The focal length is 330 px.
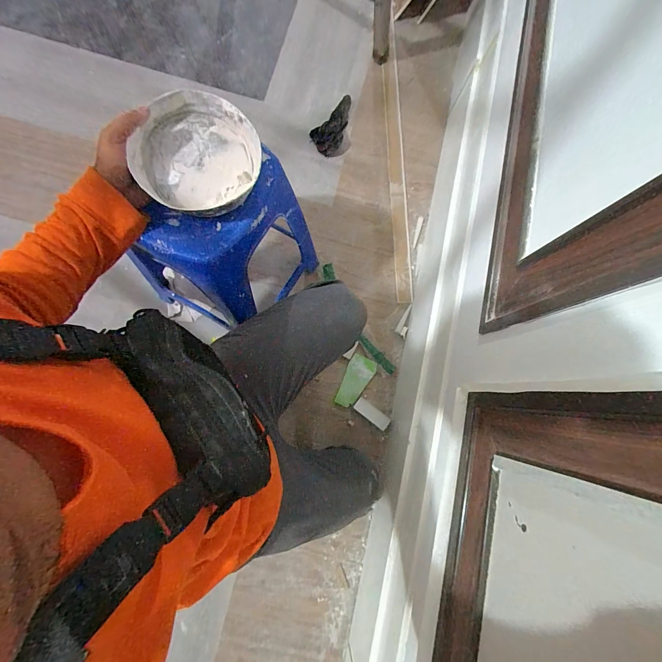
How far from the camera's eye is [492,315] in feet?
1.791

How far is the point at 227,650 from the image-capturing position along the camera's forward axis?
803 mm

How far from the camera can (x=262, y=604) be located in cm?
82.2

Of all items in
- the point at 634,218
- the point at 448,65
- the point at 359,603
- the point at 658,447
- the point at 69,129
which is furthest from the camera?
the point at 448,65

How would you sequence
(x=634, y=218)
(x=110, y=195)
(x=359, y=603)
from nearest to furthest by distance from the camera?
(x=634, y=218) → (x=110, y=195) → (x=359, y=603)

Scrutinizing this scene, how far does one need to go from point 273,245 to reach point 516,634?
3.132 feet

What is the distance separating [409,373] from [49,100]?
1.399m

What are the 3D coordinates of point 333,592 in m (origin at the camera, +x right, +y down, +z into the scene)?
(0.005, 0.665, 0.830)

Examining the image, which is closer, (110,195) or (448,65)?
(110,195)

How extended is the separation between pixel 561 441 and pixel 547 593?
14.6cm

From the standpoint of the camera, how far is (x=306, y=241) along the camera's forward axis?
2.408 feet

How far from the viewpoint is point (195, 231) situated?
0.496 metres

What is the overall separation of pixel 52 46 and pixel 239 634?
1.781m

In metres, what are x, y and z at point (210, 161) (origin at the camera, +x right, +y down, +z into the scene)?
(-0.185, -0.260, 0.500)

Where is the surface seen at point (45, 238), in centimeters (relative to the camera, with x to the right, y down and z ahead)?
(-37.3, -12.0, 42.6)

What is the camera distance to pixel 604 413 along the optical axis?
0.996 feet

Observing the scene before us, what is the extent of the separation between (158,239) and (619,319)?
571 mm

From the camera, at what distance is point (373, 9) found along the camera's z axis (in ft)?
3.444

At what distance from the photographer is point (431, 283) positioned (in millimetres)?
981

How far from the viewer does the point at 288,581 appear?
83.4cm

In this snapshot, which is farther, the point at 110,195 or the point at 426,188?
the point at 426,188

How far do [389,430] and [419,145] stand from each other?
96.1cm

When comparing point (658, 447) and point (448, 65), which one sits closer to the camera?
point (658, 447)
